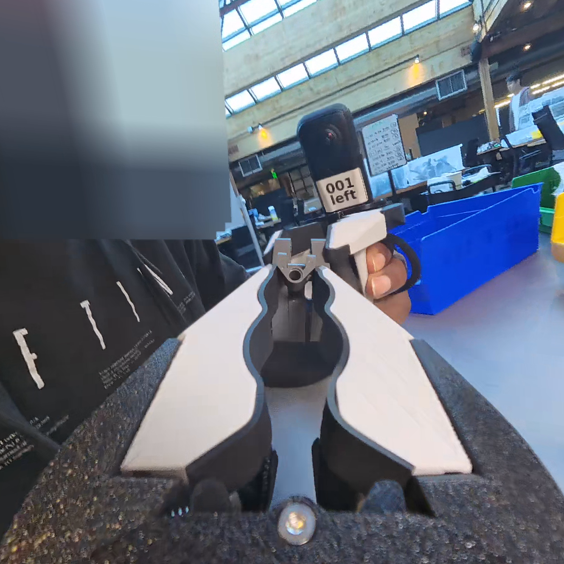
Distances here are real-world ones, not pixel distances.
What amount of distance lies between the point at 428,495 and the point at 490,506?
1.0 centimetres

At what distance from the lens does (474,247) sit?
17.48 inches

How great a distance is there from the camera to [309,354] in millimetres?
382

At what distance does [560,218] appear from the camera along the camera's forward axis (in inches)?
15.20

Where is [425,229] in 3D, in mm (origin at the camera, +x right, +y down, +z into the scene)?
(291, -103, 675)

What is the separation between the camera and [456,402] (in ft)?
0.237

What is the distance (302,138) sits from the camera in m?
0.284

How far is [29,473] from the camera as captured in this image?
0.169 m

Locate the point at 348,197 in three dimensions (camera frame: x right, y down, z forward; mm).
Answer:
(60, -73, 301)

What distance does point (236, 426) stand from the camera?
69 mm

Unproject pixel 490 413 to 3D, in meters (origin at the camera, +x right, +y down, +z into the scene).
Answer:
(0.045, 0.029, 0.069)

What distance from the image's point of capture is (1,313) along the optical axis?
0.637ft

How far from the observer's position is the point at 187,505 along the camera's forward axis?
2.39 inches

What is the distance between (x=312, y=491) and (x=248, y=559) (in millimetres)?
208

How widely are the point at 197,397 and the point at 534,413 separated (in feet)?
0.816
